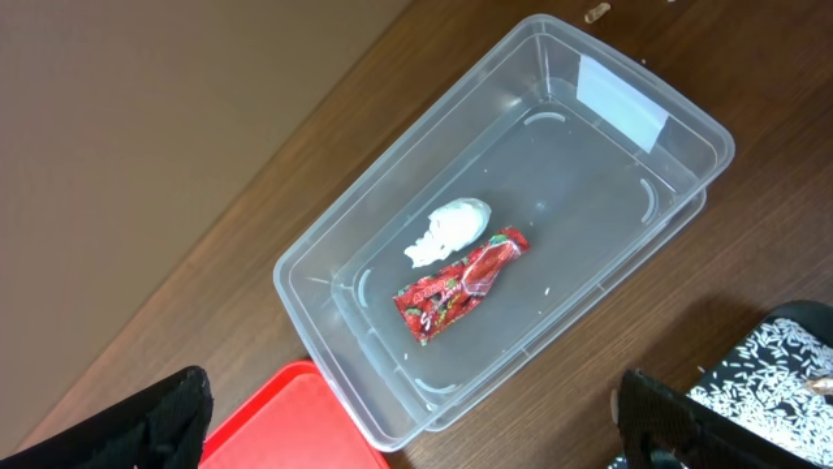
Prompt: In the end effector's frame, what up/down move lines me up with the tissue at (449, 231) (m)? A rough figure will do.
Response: 0.09 metres down

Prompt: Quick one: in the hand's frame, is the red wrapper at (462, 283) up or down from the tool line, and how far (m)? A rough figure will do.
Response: 0.13 metres down

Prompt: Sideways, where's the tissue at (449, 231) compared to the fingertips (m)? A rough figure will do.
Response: 0.03 metres right

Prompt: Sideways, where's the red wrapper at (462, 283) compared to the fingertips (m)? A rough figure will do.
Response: 0.04 metres right

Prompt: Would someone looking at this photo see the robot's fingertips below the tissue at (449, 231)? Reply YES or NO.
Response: YES

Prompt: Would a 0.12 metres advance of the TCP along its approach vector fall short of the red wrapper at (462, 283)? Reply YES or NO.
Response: YES

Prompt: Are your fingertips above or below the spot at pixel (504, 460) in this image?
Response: above

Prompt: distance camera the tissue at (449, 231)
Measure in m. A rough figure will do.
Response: 0.39 metres

